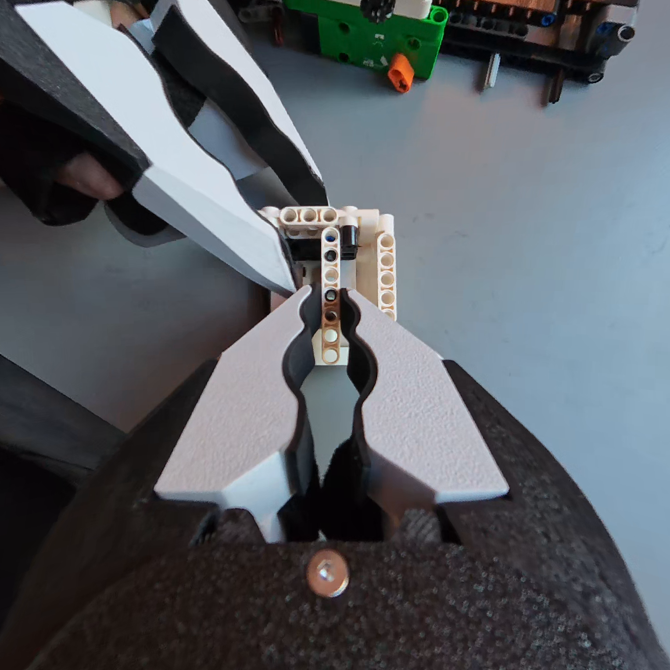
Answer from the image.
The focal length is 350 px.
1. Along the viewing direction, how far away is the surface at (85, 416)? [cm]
30.6 cm
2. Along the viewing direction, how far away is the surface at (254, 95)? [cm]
13.4 cm
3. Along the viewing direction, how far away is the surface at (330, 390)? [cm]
16.9 cm
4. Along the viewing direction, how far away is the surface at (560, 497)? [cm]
6.4 cm
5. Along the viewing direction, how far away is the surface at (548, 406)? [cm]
16.6 cm
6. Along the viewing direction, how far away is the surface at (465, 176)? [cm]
17.3 cm
